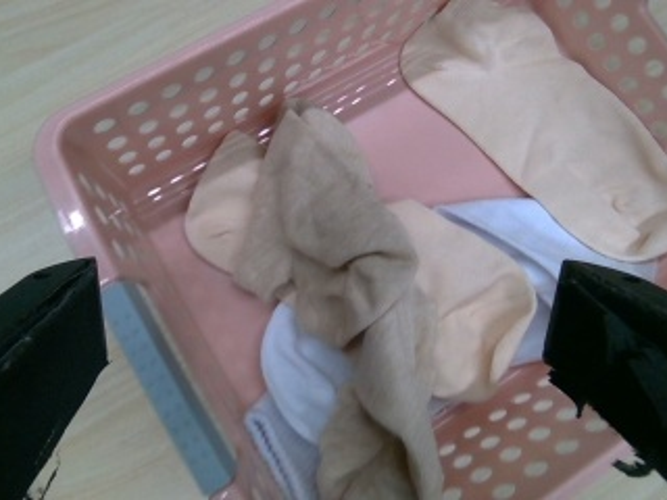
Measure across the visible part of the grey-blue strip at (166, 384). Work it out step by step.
Actual span: about 1.3 cm
Endpoints: (148, 395), (184, 375)
Apparent span = sqrt((184 - 148)^2 + (395 - 375)^2) = 41 px
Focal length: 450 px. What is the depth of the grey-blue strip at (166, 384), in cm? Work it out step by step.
Depth = focal length * actual span / apparent span = 450 * 1.3 / 41 = 14.3 cm
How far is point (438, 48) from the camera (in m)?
0.260
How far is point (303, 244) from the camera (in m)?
0.212
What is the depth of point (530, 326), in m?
0.228
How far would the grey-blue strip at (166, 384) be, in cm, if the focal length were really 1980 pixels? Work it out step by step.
Depth = focal length * actual span / apparent span = 1980 * 1.3 / 41 = 62.8 cm
